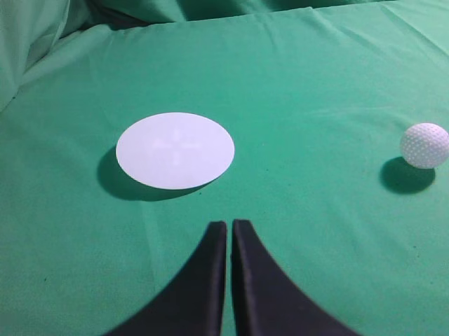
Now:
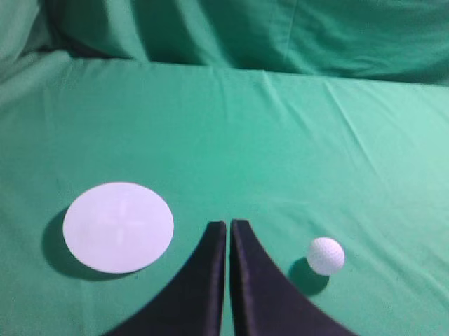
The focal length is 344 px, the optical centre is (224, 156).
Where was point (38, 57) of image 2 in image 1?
[80, 33]
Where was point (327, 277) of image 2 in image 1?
[433, 170]
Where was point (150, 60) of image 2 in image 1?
[188, 19]
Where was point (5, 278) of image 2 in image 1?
[63, 206]
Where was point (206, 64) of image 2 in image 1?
[247, 13]
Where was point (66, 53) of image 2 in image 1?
[106, 26]
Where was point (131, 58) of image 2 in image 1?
[169, 21]
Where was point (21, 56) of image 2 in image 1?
[63, 36]
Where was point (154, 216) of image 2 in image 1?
[211, 139]
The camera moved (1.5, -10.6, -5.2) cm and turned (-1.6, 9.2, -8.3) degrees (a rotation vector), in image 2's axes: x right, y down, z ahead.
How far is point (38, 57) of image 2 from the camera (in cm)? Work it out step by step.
In image 1: (80, 33)
Lens distortion: small
With the camera's turn undone = (80, 33) rotated by (1.6, -9.2, 8.3) degrees = (30, -14)
Shift in y = -14 - 57 = -71 px
Pixels from centre = -14 - 156 = -170 px
Depth = (focal length × move down - pixels from centre × move ahead) / shift = (344 × (-10.6) - (-170) × (-5.2)) / (-71) = (-3646.4 - 884) / (-71) = -4530.4 / (-71) = 63.8 cm
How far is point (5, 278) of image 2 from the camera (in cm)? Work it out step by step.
In image 1: (63, 206)
Lens distortion: small
With the camera's turn undone = (63, 206) rotated by (1.6, -9.2, 8.3) degrees = (-15, 170)
Shift in y = 170 - 278 = -108 px
Pixels from centre = 170 - 156 = 14 px
Depth = (focal length × move down - pixels from centre × move ahead) / shift = (344 × (-10.6) - 14 × (-5.2)) / (-108) = (-3646.4 - (-72.8)) / (-108) = -3573.6 / (-108) = 33.1 cm
